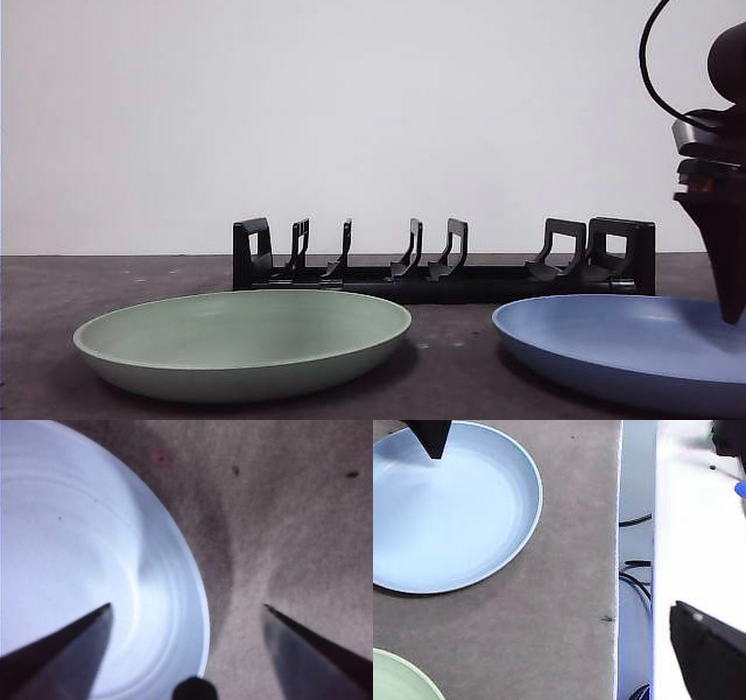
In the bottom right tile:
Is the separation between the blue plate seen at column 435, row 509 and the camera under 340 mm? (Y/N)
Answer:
N
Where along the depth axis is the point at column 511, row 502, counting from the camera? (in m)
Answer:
Approx. 0.493 m
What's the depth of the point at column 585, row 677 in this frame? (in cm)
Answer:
Approx. 41.2 cm
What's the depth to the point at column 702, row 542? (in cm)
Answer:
Approx. 47.7 cm
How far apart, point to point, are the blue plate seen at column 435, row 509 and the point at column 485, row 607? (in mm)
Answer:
Approx. 117 mm
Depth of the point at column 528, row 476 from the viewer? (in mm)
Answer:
Approx. 496 mm
